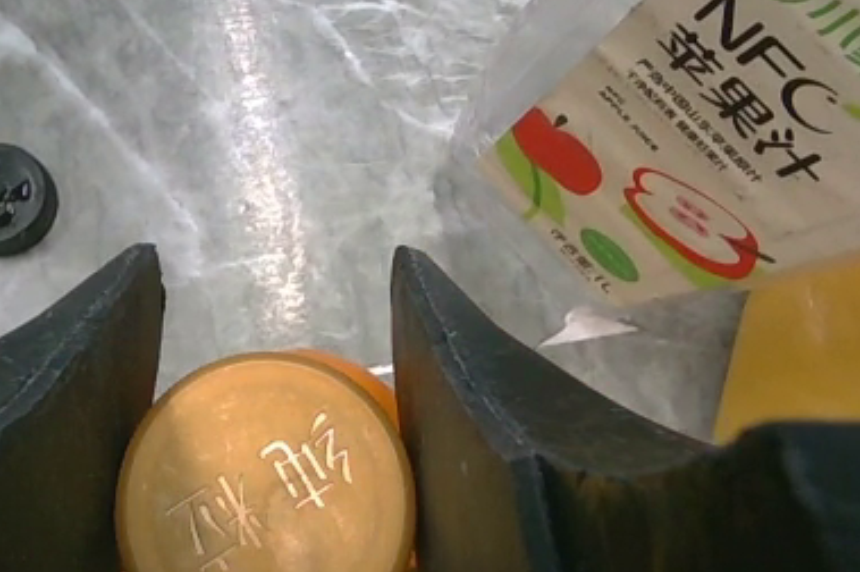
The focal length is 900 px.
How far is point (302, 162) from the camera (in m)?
0.262
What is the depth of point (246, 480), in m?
0.103
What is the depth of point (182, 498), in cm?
10.3
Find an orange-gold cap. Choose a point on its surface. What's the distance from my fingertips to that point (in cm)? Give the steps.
Where the fingertips would meet: pixel (272, 269), depth: about 14.9 cm
Orange-gold cap: pixel (266, 491), depth: about 10.3 cm
Forward = object depth - fingertip depth = 10.3 - 14.9 = -4.6 cm
Right of the fingertips: about 0.1 cm
Down from the fingertips: about 2.0 cm
Distance = sqrt(forward^2 + right^2 + down^2) = sqrt((-4.6)^2 + 0.1^2 + 2.0^2) = 5.0 cm
